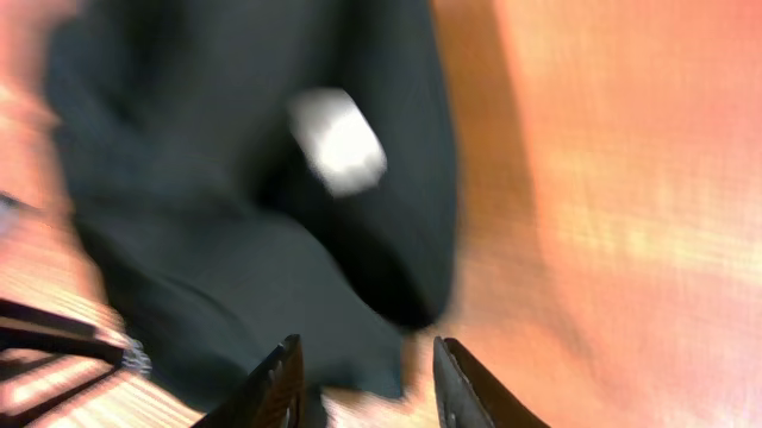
- forward gripper travel left to the black cloth near (244, 260): 5 inches
- the black cloth near (244, 260) sideways distance from gripper: left: 3 inches
